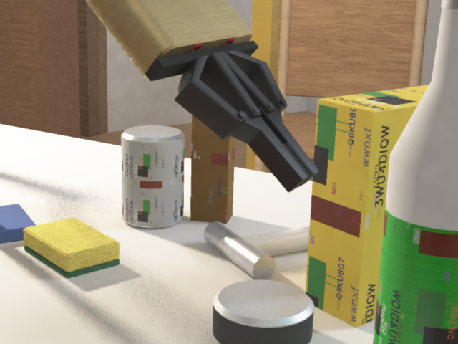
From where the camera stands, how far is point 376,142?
0.631 metres

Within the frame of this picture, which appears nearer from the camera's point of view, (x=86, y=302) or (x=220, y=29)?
(x=220, y=29)

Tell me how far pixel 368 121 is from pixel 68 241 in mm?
337

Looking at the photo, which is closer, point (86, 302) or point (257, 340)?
point (257, 340)

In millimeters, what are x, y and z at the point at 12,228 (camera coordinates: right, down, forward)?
(-238, 63, 841)

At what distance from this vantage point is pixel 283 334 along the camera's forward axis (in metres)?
0.608

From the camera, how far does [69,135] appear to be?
337.2 centimetres

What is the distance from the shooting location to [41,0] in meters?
3.090

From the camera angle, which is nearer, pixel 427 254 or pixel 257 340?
pixel 427 254

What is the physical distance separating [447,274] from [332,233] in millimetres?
196

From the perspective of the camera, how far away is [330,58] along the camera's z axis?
2.232 metres

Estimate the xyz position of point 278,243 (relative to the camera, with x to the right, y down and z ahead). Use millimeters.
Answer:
(53, 76, 815)

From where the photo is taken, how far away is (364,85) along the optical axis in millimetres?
2233

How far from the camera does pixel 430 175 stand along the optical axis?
0.475 metres

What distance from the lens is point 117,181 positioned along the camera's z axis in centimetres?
107.8

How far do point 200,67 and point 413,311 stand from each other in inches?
8.63

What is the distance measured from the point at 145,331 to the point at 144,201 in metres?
0.251
